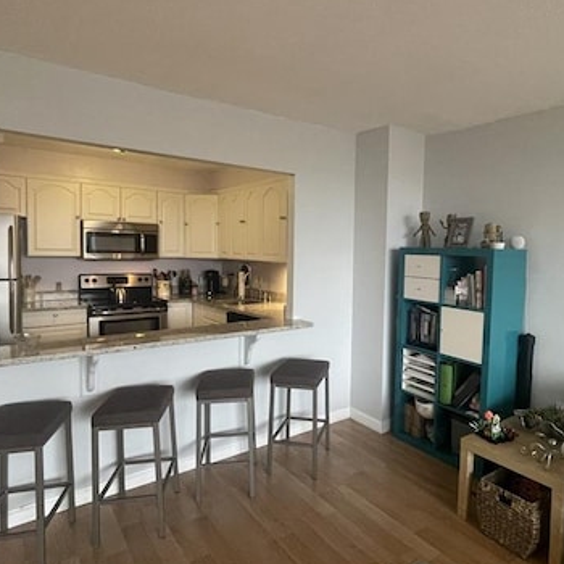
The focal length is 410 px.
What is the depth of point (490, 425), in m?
2.367
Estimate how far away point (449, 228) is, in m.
3.193
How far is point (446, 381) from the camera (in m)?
2.979
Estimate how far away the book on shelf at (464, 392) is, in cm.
291.6
